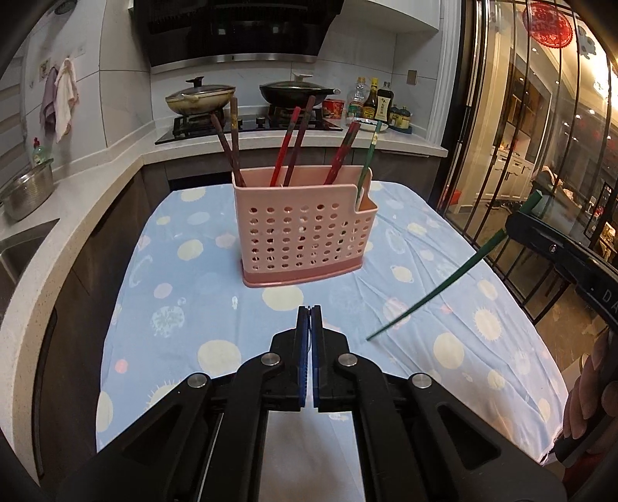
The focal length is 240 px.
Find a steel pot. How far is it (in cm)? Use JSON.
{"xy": [196, 100], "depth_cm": 71.9}
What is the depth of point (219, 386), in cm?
6.9
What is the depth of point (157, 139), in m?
0.768
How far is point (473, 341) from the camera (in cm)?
26.9
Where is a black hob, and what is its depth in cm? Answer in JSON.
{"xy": [196, 126], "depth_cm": 83.2}
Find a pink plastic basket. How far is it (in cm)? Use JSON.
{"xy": [303, 231], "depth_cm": 28.5}
